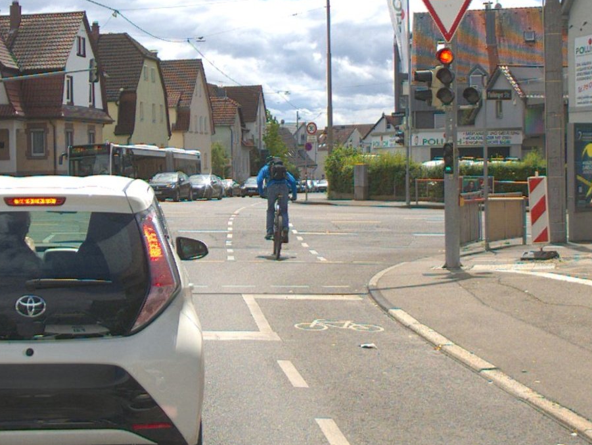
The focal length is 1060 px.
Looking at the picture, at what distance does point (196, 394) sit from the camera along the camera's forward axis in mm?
4779

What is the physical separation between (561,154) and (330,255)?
6.89m

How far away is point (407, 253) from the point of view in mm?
20828

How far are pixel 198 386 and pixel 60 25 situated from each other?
61685 mm

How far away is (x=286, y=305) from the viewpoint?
489 inches

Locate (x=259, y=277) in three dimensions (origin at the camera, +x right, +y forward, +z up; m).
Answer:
(-0.54, 15.60, -0.77)

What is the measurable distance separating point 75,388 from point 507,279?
1007cm

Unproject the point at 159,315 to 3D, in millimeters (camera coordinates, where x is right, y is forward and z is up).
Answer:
(-632, 4910, -411)

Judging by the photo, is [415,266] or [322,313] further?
[415,266]

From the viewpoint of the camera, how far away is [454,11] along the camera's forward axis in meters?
16.4

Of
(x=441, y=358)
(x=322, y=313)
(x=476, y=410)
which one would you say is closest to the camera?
(x=476, y=410)

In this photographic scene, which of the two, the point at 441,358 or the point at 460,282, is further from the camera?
the point at 460,282

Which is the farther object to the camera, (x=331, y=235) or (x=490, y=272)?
(x=331, y=235)

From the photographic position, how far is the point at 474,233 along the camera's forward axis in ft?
67.5

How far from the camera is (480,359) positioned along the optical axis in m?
8.88

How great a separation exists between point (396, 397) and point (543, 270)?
832 cm

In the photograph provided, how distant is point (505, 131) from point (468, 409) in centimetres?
4971

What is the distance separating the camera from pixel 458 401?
24.4 feet

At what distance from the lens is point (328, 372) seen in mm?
8410

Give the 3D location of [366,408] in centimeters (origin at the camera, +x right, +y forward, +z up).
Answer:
(47, 722, -118)

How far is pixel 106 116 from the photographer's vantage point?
67845mm

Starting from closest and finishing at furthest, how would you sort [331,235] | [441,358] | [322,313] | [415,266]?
1. [441,358]
2. [322,313]
3. [415,266]
4. [331,235]

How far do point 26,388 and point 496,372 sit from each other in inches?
192
